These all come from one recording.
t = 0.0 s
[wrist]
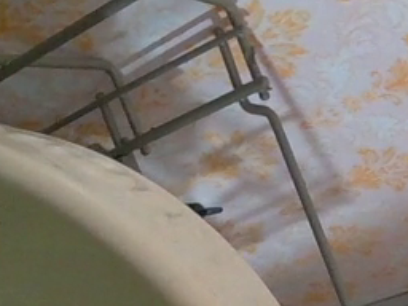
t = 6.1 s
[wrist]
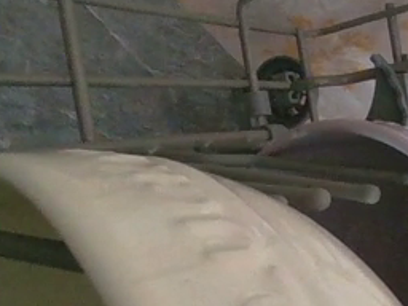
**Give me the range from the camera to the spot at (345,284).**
Close to 68 millimeters.

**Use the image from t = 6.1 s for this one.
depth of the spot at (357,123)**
162 millimeters from the camera.

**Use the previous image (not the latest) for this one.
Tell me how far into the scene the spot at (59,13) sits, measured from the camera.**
Close to 285 millimeters.

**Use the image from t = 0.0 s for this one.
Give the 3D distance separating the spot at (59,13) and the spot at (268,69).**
98 millimeters or so.

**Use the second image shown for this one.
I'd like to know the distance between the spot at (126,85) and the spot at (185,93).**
62 millimeters

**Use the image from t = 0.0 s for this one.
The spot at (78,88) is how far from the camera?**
319 millimeters from the camera.

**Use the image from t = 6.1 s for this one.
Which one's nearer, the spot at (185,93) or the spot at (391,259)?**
the spot at (391,259)

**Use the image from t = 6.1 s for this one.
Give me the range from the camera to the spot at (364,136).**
The camera is 158 millimeters from the spot at (364,136).

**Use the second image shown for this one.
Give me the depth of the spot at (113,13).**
Somewhere near 262 millimeters.

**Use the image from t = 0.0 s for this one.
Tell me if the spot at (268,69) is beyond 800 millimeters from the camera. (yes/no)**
no

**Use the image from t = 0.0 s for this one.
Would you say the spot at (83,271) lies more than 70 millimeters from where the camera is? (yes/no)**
yes

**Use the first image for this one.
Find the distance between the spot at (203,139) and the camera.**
I'd estimate 359 millimeters.

